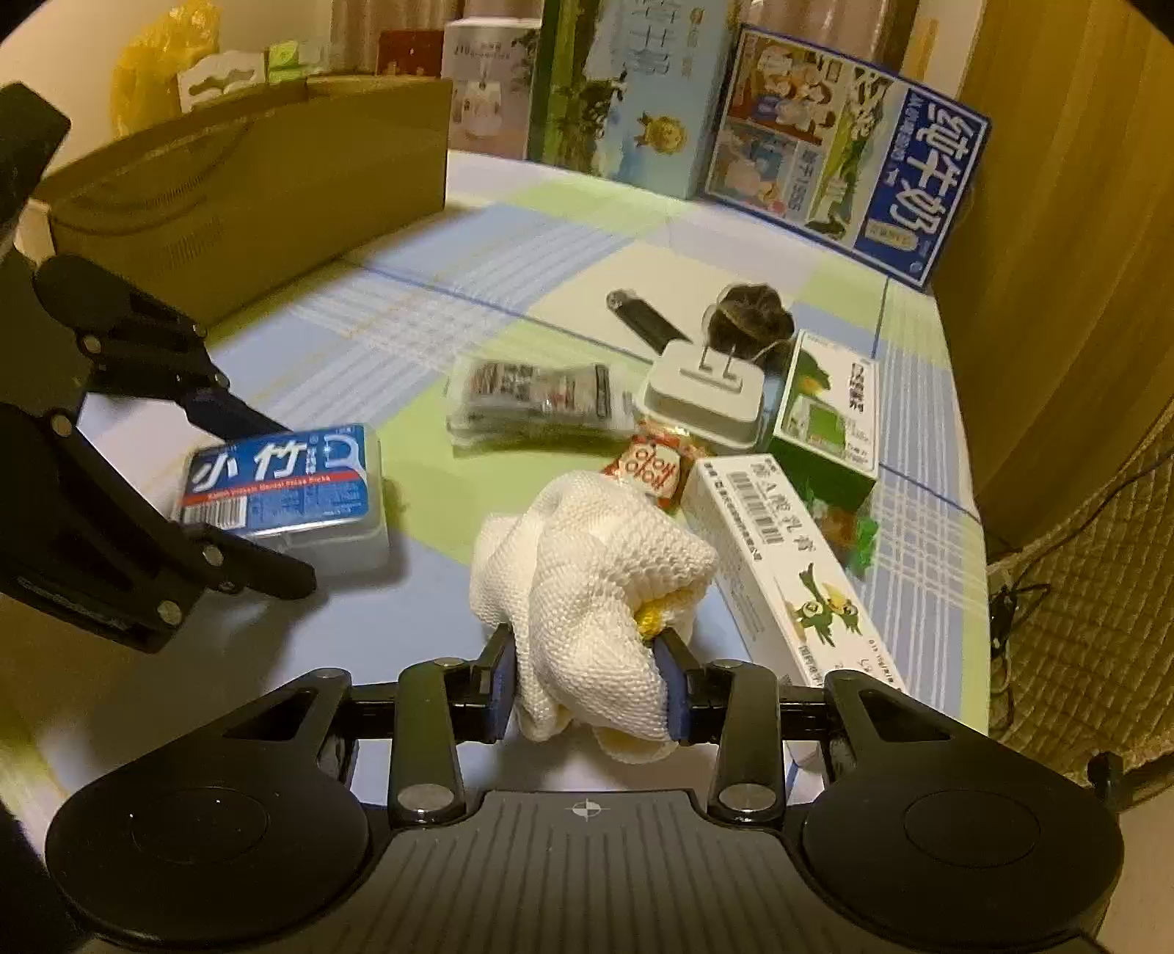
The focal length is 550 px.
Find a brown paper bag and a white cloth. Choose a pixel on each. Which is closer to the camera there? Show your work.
Brown paper bag: at (243, 191), depth ≈ 25.4 cm
White cloth: at (588, 580), depth ≈ 11.9 cm
Comparison: 11.9 < 25.4
Closer to the camera: white cloth
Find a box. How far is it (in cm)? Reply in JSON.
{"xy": [283, 481], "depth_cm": 17.6}
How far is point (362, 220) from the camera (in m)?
0.366
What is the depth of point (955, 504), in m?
0.271
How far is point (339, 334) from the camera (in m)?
0.296
